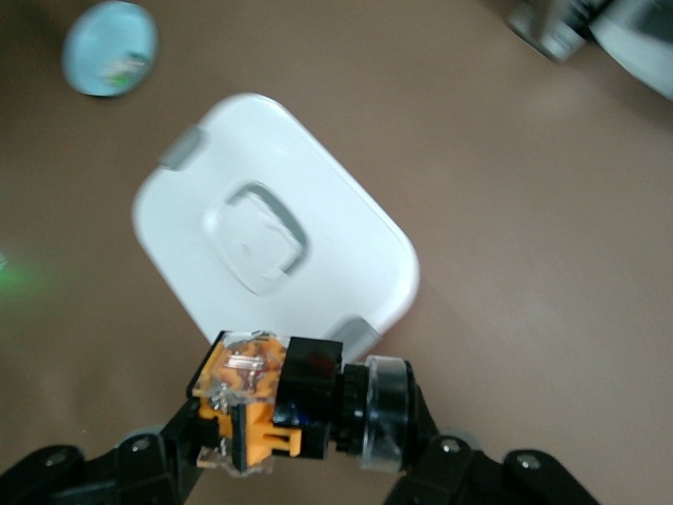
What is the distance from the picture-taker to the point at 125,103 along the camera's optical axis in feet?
2.478

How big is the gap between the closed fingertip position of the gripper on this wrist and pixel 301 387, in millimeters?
51

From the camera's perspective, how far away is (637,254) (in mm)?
490

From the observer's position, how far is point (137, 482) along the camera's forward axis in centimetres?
9.5

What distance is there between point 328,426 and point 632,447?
1.683 feet

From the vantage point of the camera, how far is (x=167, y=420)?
2.064 ft

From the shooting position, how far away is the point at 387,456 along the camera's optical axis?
0.390 ft

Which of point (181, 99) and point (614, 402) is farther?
point (181, 99)

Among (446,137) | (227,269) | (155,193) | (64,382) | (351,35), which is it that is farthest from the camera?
(64,382)

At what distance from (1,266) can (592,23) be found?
1070 millimetres

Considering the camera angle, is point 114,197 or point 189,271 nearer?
point 189,271

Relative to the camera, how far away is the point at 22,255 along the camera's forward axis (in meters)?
0.769

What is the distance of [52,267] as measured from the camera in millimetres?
744

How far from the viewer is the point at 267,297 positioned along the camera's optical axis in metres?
0.448

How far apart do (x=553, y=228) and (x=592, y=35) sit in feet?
0.883

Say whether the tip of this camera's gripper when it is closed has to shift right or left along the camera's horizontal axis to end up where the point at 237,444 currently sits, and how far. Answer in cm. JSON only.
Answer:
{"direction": "left", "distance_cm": 1.8}

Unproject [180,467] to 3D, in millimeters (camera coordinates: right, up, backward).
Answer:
(-46, -62, -117)

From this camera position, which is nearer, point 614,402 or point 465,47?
point 614,402

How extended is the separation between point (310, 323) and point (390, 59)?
43.1 centimetres

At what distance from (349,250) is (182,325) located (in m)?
0.360

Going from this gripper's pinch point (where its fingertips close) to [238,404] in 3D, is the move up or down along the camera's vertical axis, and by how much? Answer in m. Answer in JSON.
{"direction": "up", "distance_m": 0.018}

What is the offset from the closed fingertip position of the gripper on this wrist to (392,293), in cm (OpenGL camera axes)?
(6.5, 2.1, -24.9)

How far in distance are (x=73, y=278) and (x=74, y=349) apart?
0.127 metres

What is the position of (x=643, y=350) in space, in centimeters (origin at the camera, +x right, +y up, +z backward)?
(35.7, -11.3, -47.3)

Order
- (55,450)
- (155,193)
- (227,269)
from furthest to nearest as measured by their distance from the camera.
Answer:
(155,193) → (227,269) → (55,450)

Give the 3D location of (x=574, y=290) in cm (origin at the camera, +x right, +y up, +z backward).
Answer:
(29.3, -4.5, -50.3)

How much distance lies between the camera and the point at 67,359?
701 mm
